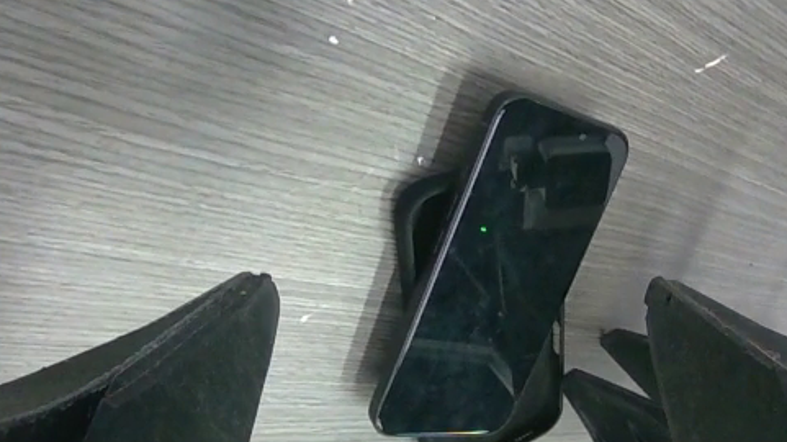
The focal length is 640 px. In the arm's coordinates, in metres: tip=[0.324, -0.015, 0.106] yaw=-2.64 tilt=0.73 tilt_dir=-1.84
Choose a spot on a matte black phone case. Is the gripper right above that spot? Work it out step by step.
Matte black phone case: pixel (419, 213)
Going straight down, the gripper lands at: (319, 177)
Offset right in the image ≈ 0.034 m
Offset up in the image ≈ -0.019 m
Image right, in the arm's axes = (cos(yaw), sin(yaw)) = (cos(-2.64), sin(-2.64)) = (-0.877, -0.481)
Image up, in the arm's axes = (-sin(yaw), cos(yaw)) = (0.481, -0.877)
Move = offset right × image right + offset up × image up = 0.034 × (-0.877, -0.481) + (-0.019) × (0.481, -0.877) = (-0.039, 0.000) m
Goal = tip + move = (0.324, -0.015) + (-0.039, 0.000) = (0.285, -0.015) m
Distance to move = √((-0.039)² + 0.000²) = 0.039 m
Lined up (within 0.02 m)? 0.039 ≥ 0.02, so no
